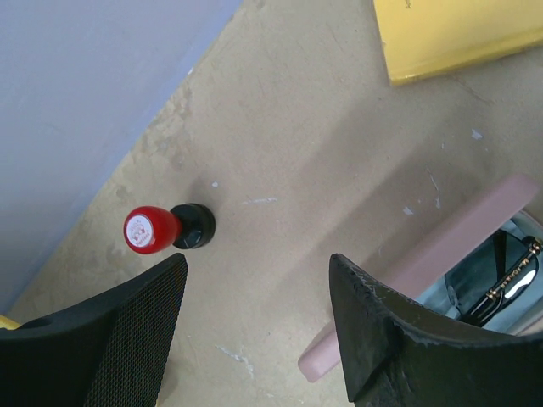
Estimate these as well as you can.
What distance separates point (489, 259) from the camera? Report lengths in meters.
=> 0.215
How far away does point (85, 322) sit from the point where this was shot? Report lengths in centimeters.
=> 7.3
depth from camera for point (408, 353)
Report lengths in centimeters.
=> 6.4
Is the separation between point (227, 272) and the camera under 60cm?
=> yes
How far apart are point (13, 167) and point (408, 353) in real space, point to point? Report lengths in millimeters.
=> 324
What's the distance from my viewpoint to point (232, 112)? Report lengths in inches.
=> 11.7
